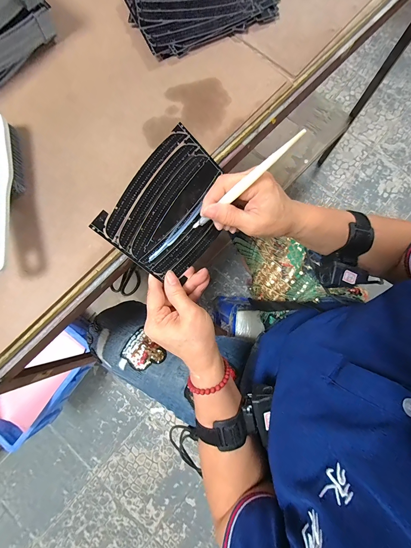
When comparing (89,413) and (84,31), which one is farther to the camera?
(89,413)

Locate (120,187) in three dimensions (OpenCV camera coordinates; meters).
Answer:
(-0.101, -0.102, 0.296)

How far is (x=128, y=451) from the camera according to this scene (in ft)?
3.143

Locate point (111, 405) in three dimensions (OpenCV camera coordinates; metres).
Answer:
(-0.369, 0.519, 0.981)

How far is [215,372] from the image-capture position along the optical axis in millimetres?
277

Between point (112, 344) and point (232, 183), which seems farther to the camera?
point (112, 344)

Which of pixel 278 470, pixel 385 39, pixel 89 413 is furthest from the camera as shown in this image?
pixel 385 39

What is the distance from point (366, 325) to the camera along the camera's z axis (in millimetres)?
267

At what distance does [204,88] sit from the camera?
325mm

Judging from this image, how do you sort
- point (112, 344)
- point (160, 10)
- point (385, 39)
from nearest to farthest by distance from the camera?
point (160, 10), point (112, 344), point (385, 39)

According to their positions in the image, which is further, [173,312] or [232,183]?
[173,312]

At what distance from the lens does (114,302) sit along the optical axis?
77.5 centimetres

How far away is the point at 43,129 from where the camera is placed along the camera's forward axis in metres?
0.313

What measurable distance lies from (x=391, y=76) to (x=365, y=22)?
1135mm

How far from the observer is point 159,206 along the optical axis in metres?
0.283

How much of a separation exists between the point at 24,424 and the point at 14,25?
89.2 centimetres

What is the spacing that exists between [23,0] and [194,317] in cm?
41.9

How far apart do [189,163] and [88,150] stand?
0.124m

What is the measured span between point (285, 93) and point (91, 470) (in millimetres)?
1288

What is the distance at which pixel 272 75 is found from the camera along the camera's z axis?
0.328 metres

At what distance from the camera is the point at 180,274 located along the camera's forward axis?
0.299 metres

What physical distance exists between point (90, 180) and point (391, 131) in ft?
4.492

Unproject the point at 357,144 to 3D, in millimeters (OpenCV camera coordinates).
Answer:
(680, -581, 1117)
